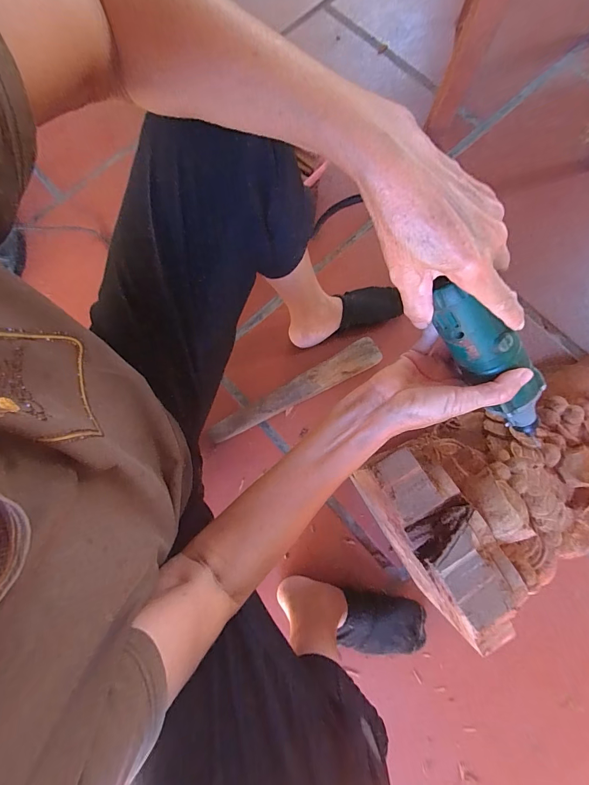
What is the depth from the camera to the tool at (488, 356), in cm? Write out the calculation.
Opposite edges: (433, 282), (537, 418)
Real size across the view ≈ 14.7 cm
Apparent size = √((537 − 433)² + (418 − 282)²) = 171 px
Focal length ≈ 360 px
Distance = focal length × real size ÷ apparent size = 360 × 14.7 ÷ 171 = 30.9 cm
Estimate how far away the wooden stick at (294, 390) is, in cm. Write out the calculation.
Opposite edges: (211, 443), (378, 346)
Real size across the view ≈ 35.2 cm
Apparent size = √((378 − 211)² + (443 − 346)²) = 193 px
Distance = focal length × real size ÷ apparent size = 360 × 35.2 ÷ 193 = 65.7 cm
